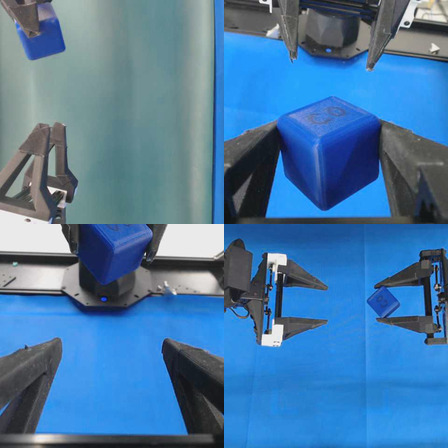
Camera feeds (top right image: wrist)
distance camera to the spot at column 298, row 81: 631 mm.
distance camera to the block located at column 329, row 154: 114 mm.
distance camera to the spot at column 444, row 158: 96 mm.
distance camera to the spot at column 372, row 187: 494 mm.
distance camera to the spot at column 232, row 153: 99 mm.
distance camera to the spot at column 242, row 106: 557 mm.
